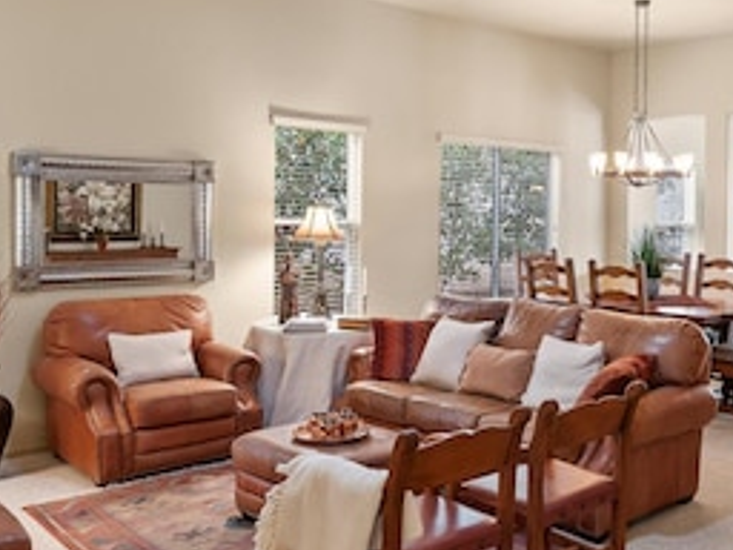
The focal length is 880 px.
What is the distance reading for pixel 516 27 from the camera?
738 cm

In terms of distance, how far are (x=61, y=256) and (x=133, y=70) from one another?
122 centimetres

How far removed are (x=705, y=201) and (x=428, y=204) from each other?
2.65 meters

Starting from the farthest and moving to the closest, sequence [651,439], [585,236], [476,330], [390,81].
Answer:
[585,236] > [390,81] > [476,330] > [651,439]

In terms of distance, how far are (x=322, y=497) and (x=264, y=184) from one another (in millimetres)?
3915

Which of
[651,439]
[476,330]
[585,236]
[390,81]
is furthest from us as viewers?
[585,236]

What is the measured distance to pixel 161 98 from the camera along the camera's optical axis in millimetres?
5871

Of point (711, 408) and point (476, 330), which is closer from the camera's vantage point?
point (711, 408)

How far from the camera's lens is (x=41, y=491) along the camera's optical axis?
195 inches

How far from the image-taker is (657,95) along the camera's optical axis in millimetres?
7936

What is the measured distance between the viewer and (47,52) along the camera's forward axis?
17.9 ft

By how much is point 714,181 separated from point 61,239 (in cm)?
534

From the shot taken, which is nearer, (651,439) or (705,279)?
(651,439)

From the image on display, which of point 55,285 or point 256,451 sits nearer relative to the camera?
point 256,451

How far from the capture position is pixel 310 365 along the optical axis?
5.68m

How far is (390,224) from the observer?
6.95 meters

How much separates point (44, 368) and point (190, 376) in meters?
0.78

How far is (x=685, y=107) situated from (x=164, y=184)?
15.3 feet

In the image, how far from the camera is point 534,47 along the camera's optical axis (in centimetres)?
771

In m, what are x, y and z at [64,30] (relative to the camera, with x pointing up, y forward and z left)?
(1.47, 5.50, 1.74)

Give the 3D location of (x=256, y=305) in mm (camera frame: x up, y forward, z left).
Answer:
(-189, 6356, 714)

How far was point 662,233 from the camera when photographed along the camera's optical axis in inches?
356

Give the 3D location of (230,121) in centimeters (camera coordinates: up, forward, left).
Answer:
(105, 613, 88)
